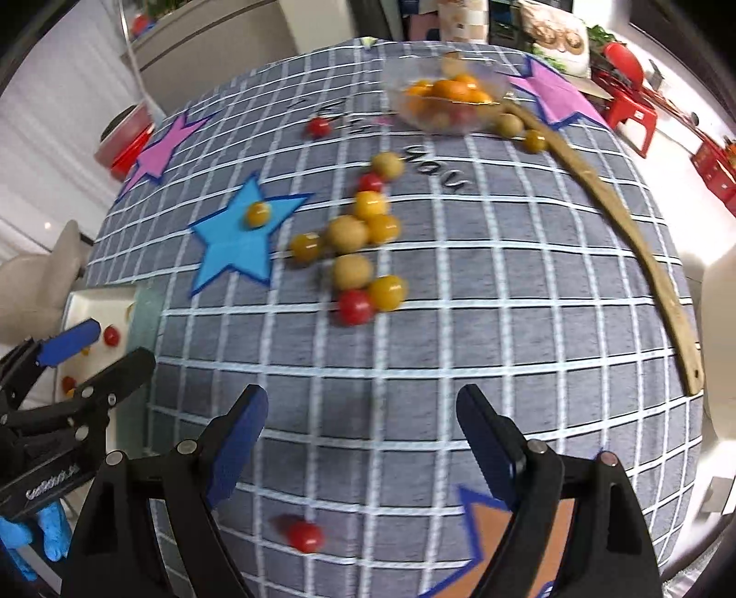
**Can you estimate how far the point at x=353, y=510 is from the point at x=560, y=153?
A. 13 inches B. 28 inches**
A

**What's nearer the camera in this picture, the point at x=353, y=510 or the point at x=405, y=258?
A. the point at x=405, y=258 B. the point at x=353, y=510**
B

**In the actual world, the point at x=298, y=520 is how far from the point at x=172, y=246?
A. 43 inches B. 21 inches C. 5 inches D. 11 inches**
D

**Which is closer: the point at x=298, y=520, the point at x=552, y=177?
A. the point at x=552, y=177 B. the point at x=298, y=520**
B

